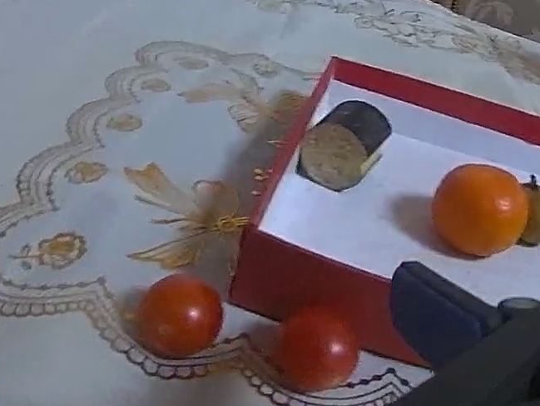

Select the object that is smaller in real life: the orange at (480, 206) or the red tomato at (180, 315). red tomato
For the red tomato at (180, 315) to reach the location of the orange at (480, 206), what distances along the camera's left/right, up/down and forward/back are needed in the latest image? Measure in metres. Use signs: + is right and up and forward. 0.125, 0.022, 0.059
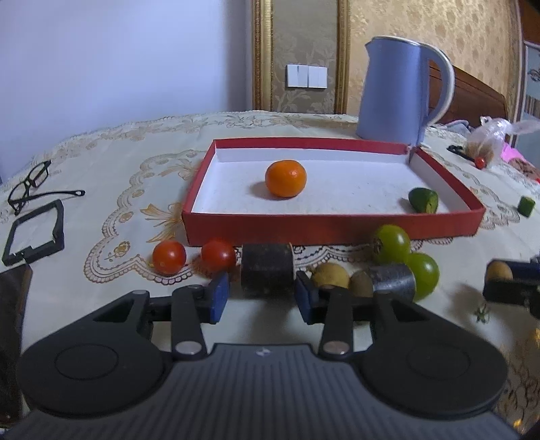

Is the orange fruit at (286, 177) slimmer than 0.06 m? Yes.
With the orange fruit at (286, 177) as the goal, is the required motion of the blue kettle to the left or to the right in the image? left
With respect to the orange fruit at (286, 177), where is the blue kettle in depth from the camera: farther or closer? farther
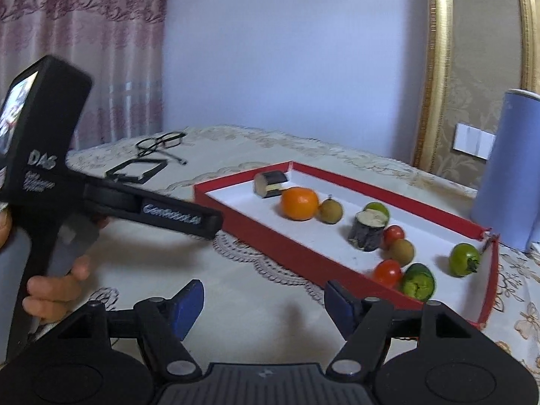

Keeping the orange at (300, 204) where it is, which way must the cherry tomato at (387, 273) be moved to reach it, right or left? left
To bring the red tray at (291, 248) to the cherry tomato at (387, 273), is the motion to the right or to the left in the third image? right
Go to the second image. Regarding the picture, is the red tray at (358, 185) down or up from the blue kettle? down
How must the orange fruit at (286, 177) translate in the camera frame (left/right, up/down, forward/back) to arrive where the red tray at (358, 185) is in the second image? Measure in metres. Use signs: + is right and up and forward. 0.096, -0.001, 0.043
